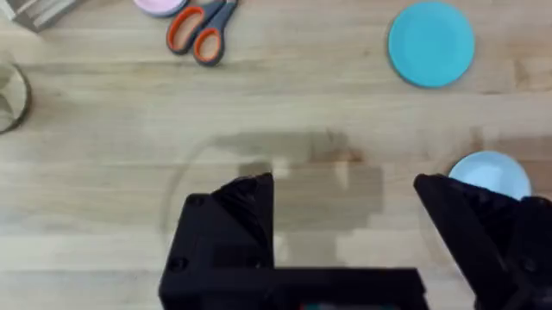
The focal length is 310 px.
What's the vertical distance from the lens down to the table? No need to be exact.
17 in
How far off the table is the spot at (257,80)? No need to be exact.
0 in
